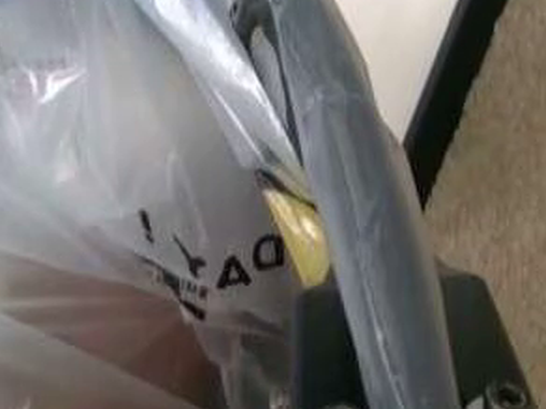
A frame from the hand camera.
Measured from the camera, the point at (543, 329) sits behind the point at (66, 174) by 278 millimetres.
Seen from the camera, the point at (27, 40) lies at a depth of 159 millimetres.
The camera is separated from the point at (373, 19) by 488 millimetres.
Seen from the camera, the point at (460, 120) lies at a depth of 551 millimetres.
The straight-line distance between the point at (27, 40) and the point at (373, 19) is 367 millimetres.
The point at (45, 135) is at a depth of 171 millimetres.
